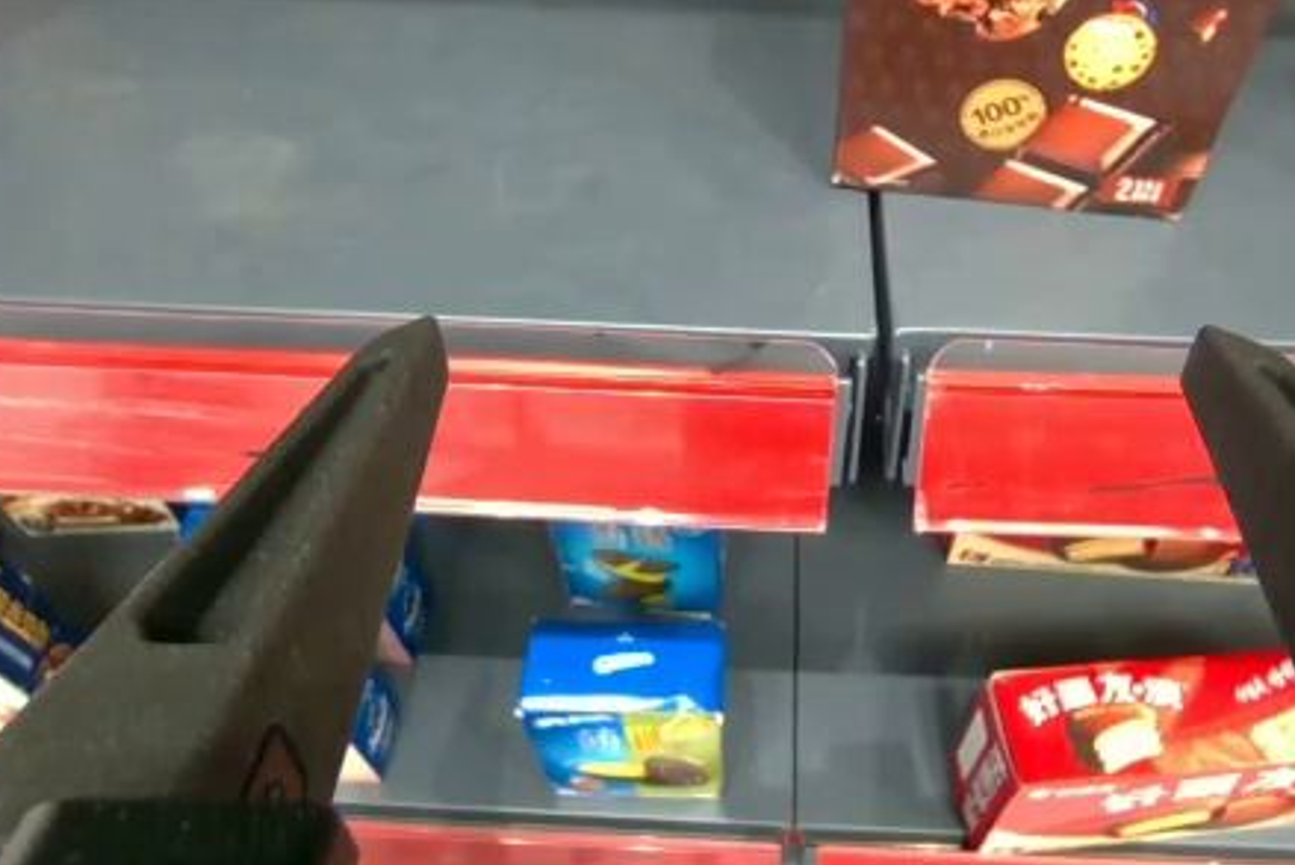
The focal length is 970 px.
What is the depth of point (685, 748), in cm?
48.2
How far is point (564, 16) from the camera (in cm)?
30.7
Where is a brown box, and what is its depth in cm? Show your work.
Position in the image: (1069, 16)
Edges: (846, 7), (1261, 36)
Apparent size = sqrt((1261 - 846)^2 + (36 - 7)^2) = 416 px
Actual size: about 8.7 cm
Distance = focal length * actual size / apparent size = 970 * 8.7 / 416 = 20.3 cm
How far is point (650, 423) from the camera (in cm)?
22.1
